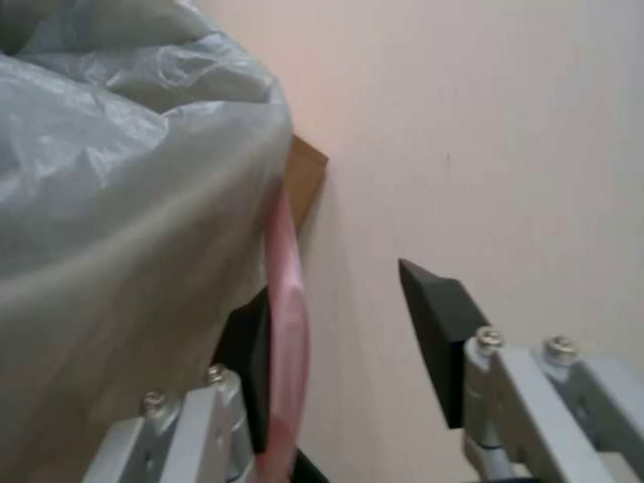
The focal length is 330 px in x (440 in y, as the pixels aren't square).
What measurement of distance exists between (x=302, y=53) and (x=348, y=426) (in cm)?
54.2

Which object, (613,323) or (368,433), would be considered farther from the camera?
(368,433)

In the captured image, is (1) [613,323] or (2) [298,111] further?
(2) [298,111]

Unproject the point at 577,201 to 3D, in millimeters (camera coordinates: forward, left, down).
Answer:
(487, -388, -48)

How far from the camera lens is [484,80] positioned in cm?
52.2

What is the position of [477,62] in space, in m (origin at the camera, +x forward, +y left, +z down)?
(0.524, -0.253, -0.222)

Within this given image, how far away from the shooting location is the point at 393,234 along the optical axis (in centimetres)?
57.7

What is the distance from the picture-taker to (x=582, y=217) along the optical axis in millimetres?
485

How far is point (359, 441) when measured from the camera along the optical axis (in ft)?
2.003

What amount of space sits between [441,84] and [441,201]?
14.8 cm

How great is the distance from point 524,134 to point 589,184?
106 millimetres

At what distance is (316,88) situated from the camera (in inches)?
24.07

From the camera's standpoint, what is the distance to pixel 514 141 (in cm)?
51.1

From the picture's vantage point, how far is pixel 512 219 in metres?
0.516

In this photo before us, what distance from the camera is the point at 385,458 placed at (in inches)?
23.46

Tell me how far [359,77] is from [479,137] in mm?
220

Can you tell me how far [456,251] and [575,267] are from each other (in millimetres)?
172

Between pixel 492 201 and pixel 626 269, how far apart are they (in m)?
0.196

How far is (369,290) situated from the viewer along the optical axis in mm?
594

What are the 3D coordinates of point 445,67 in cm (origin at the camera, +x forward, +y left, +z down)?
(54.0, -20.6, -22.2)

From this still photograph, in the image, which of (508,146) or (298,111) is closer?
(508,146)
